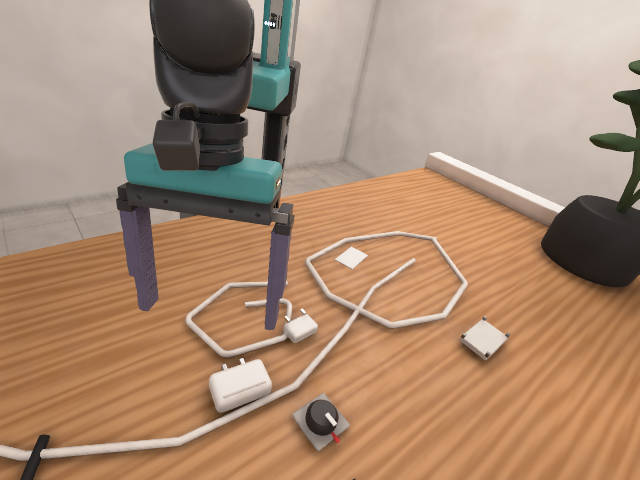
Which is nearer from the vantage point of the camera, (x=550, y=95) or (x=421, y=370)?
(x=421, y=370)

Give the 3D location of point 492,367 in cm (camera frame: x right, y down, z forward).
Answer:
(30.2, 22.3, 59.9)

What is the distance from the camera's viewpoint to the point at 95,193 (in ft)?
6.983

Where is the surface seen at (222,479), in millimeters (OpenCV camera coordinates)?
(-112, 276, 395)

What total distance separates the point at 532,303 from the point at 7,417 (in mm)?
930

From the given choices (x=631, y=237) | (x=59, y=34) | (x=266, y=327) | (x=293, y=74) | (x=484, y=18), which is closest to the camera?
(x=266, y=327)

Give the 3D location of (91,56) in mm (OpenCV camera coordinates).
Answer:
(-1182, -950, 1771)

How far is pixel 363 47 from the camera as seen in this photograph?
2863mm

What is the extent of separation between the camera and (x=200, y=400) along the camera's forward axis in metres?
0.465

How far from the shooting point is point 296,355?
1.809 ft

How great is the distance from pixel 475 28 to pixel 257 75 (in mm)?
1957

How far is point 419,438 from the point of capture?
473 mm

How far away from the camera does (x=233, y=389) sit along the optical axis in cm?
45.7

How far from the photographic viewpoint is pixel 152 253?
1.193 feet

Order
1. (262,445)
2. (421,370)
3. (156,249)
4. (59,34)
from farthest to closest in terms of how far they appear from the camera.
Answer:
1. (59,34)
2. (156,249)
3. (421,370)
4. (262,445)

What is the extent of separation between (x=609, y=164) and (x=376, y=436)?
7.150 ft

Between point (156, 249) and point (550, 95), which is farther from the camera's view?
point (550, 95)

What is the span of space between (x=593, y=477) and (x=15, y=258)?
0.985 meters

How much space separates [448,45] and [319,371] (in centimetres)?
256.6

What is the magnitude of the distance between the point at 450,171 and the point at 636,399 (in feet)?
3.028

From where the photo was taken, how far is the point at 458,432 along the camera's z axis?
49.0 cm

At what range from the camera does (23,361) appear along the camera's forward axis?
18.45 inches

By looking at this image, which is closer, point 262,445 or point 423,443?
point 262,445
